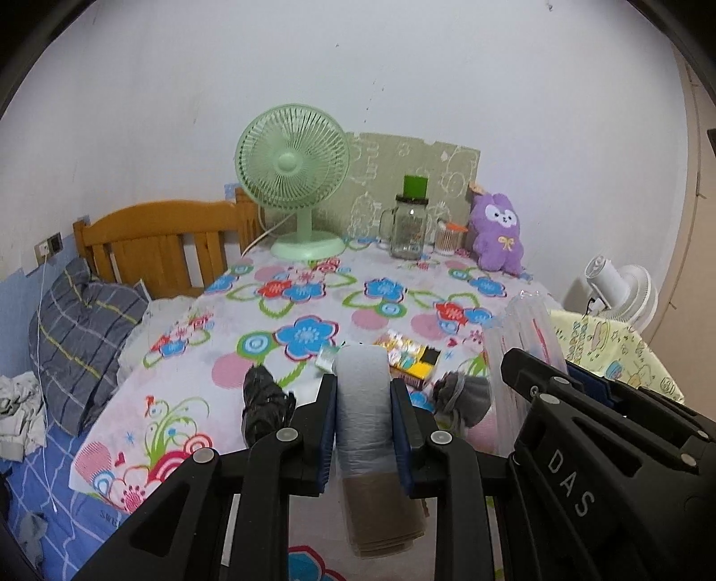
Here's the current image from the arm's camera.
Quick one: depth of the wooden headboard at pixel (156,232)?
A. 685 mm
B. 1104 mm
A.

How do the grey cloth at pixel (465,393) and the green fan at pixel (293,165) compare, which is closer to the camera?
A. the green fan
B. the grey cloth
B.

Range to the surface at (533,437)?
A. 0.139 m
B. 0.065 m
B.

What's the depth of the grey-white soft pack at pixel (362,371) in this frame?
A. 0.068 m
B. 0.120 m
B.

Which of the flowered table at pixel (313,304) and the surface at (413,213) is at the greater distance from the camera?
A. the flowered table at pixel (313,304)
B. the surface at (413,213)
B.

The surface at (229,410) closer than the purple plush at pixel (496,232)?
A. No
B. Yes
B.

